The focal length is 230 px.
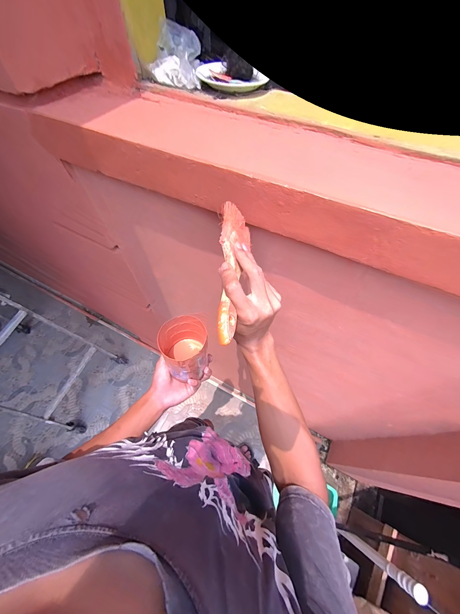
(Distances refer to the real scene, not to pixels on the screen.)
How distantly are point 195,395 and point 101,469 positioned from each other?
48.29 inches

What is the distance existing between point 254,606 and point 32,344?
1.828 meters

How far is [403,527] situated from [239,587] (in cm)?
138.4

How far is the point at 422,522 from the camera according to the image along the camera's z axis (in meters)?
0.985

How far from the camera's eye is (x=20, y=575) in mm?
141

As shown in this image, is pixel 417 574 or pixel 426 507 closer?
pixel 417 574

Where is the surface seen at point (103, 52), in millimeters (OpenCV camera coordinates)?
(-238, -478, 441)

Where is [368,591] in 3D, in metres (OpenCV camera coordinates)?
(0.515, 1.060, 0.872)

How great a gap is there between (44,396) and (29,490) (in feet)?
5.025

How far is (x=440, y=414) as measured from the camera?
0.594 m

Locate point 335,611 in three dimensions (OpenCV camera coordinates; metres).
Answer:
(0.093, 0.269, 0.206)

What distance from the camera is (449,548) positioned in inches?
33.96

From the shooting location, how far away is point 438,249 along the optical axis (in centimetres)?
27.3

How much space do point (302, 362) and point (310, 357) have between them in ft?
0.107

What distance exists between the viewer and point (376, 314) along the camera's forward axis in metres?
0.427

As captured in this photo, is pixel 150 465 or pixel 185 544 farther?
pixel 150 465

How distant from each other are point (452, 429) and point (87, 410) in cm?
160.0

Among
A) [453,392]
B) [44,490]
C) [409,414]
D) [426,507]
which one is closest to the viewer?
[44,490]

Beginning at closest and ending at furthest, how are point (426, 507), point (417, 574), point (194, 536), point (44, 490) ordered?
point (44, 490)
point (194, 536)
point (417, 574)
point (426, 507)

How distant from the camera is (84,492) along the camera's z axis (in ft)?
0.643

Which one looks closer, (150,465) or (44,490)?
(44,490)

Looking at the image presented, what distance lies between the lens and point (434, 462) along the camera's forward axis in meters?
0.688

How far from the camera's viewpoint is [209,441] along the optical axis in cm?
40.6
